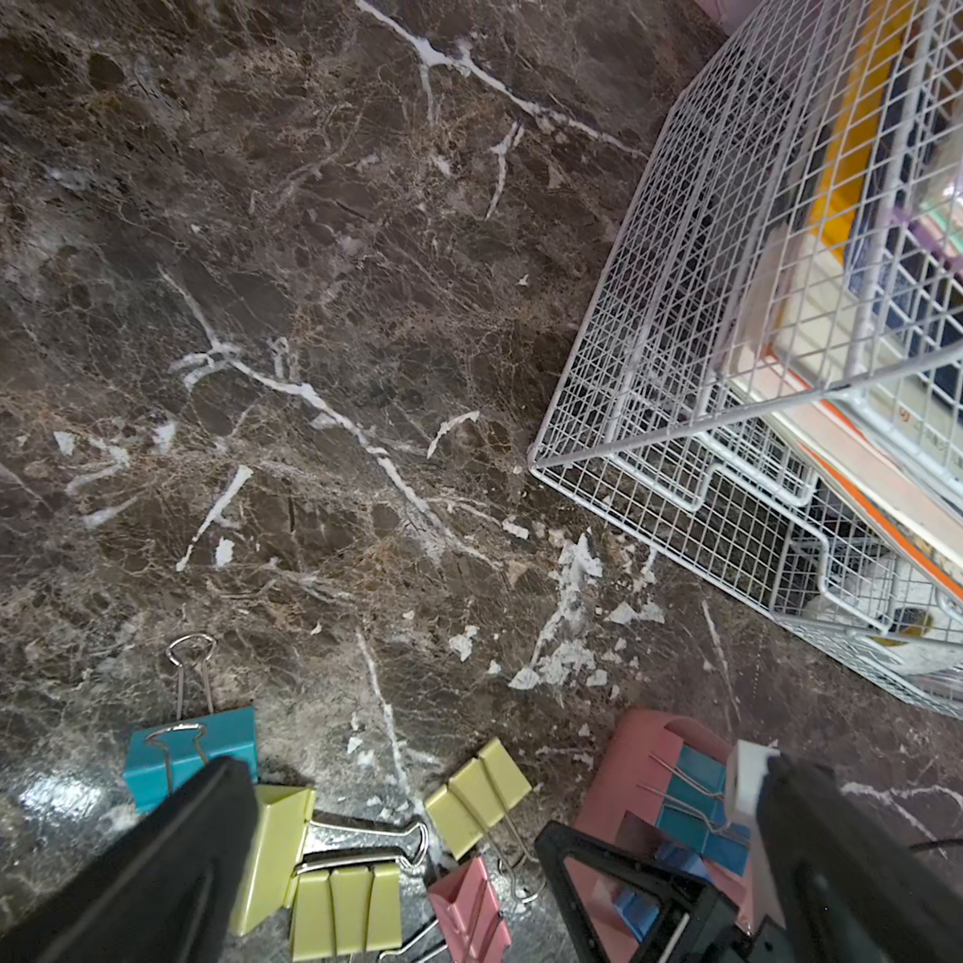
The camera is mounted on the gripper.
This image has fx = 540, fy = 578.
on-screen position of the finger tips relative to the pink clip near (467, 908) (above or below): above
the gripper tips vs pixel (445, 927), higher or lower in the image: higher
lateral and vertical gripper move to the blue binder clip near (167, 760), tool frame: 5.5 inches left; 4.3 inches down
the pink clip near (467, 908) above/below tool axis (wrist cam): 8.9 inches down
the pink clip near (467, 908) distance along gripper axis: 3.7 inches
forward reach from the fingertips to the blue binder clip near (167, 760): 3.4 inches
